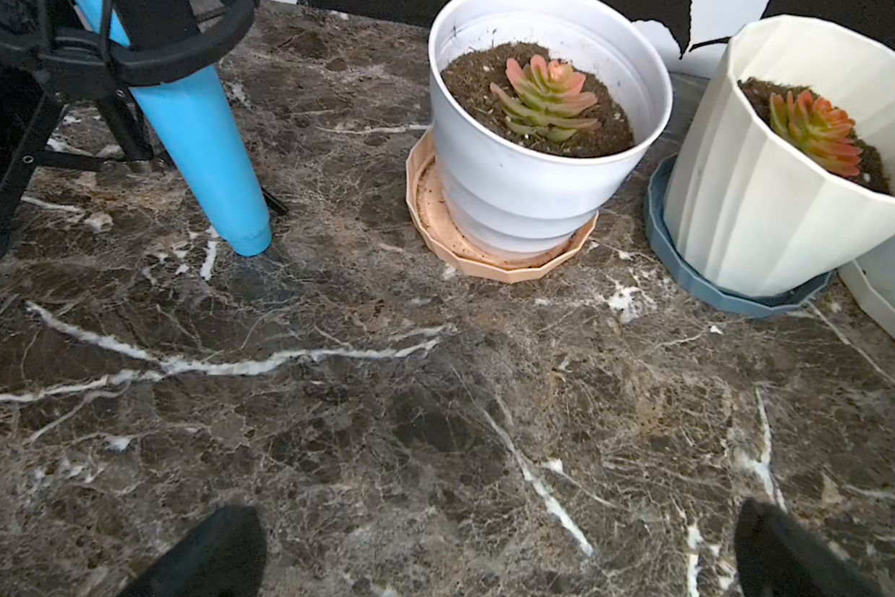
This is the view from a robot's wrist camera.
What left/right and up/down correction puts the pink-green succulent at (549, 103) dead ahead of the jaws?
Just 0.030 m right and 0.034 m up.

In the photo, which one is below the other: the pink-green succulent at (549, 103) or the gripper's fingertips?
The gripper's fingertips appear below the pink-green succulent at (549, 103) in the photo.

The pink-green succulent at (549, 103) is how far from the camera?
About 0.269 m.

